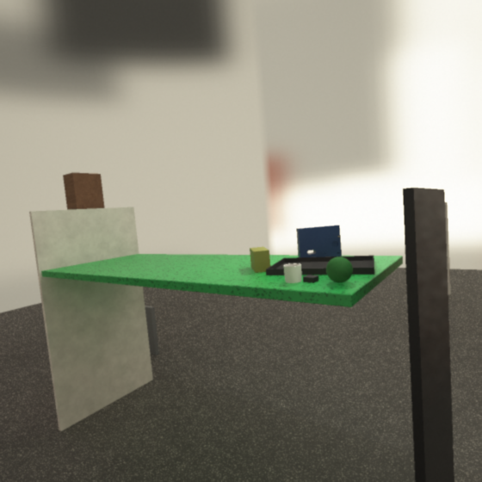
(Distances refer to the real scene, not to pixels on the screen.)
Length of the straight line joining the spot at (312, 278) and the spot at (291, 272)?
~59 millimeters
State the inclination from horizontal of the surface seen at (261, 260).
~90 deg
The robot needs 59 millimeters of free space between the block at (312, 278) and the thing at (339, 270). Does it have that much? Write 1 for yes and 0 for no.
0
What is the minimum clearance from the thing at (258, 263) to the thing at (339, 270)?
~256 millimeters
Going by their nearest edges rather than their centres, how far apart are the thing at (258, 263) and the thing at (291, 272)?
~163 millimeters
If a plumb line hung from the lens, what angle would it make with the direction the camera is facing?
~85 deg
